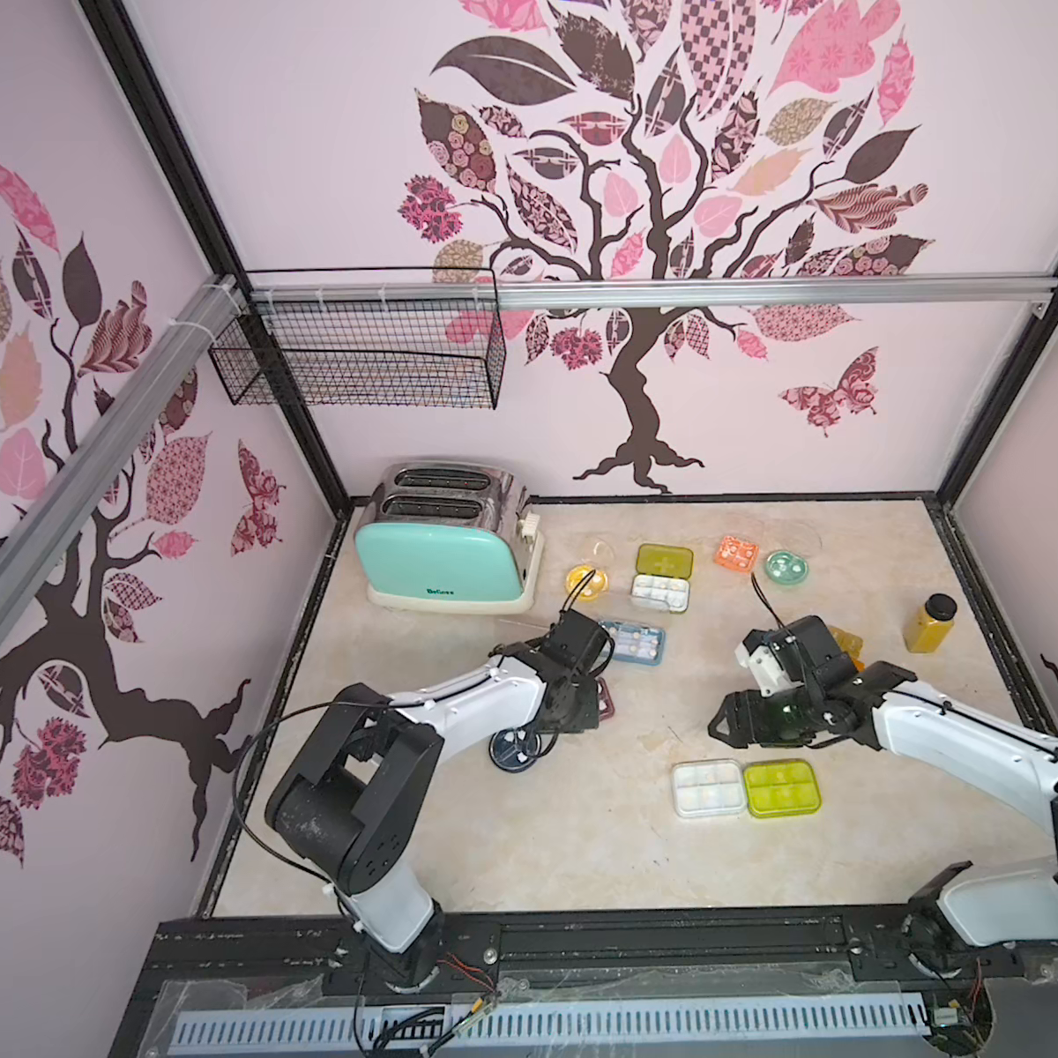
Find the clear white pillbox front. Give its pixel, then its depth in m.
(701, 787), 0.872 m
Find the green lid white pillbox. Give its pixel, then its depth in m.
(771, 788), 0.868 m
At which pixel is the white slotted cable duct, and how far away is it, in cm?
(292, 1033), 70.6 cm
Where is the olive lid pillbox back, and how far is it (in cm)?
(661, 580), 110.5 cm
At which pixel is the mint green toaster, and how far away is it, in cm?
(450, 538), 97.5 cm
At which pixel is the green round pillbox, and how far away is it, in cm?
(784, 567), 112.7 cm
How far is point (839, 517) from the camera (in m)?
1.219
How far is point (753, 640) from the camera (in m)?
0.835
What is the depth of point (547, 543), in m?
1.156
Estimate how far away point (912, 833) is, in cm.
85.6
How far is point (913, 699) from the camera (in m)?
0.597
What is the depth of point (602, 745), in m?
0.923
